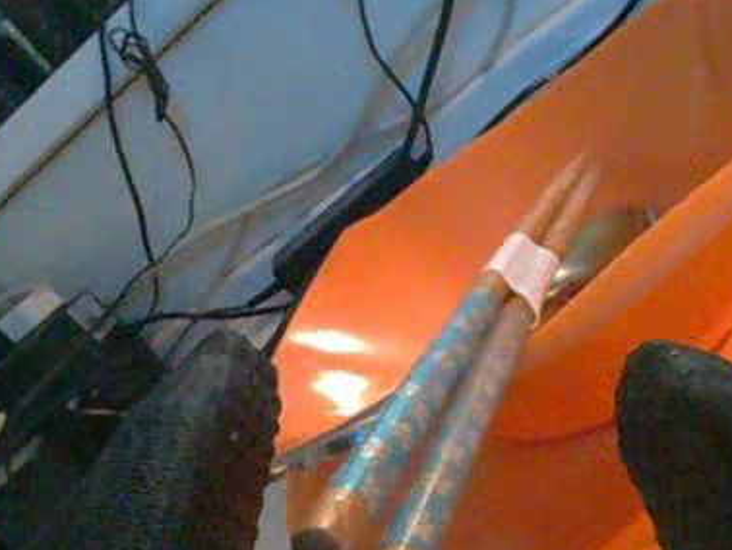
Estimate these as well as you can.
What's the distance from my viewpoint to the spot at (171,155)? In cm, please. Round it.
61 cm
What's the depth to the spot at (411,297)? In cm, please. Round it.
29 cm
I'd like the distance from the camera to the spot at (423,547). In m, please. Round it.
0.11 m
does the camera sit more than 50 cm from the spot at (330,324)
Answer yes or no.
No
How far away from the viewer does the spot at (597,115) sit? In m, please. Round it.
0.28 m
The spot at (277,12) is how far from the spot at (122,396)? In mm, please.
296 mm
